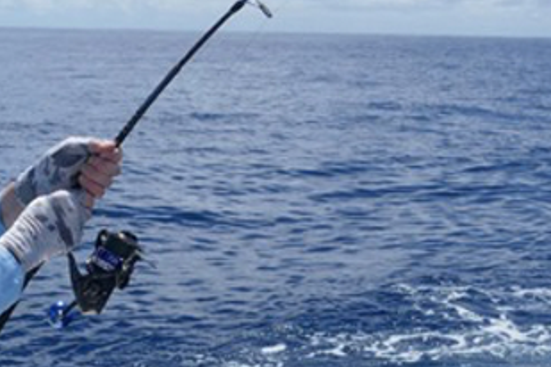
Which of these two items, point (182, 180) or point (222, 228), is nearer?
point (222, 228)

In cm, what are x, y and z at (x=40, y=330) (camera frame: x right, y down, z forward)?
(-189, 118, 1066)

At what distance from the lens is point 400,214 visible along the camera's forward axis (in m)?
17.9

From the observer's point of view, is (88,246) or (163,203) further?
(163,203)

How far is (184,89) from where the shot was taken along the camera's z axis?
46614mm

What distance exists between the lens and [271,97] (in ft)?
146

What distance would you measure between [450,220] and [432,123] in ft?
54.5

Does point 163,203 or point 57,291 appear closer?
point 57,291

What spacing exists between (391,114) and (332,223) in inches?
800

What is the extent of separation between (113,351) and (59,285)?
238 centimetres

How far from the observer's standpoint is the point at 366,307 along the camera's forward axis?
38.3ft

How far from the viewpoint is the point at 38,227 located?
2.75 metres

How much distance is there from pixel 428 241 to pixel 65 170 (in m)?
12.6

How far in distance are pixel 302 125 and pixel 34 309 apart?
2188 centimetres

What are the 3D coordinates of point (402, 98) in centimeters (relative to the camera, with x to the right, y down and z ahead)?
(420, -281, 4446)

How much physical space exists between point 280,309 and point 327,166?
12305mm

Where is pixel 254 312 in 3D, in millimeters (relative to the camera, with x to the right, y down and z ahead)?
(-185, 1119, 11520)

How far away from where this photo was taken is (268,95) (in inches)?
1792

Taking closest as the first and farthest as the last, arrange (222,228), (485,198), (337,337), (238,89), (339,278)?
(337,337), (339,278), (222,228), (485,198), (238,89)

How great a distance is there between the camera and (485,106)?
1592 inches

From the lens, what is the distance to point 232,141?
2824cm

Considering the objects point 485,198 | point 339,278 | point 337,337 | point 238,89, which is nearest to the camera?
point 337,337

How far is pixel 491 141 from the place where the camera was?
28.8m
